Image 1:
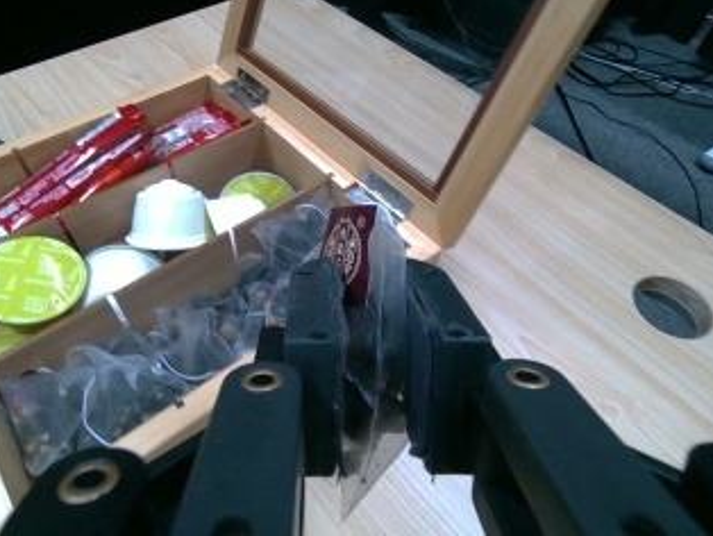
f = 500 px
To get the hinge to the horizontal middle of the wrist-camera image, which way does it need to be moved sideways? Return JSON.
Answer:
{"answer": "right"}
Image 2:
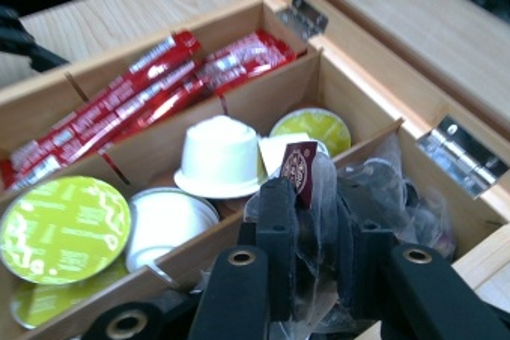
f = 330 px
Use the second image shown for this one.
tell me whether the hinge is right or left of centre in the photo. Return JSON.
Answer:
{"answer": "right"}
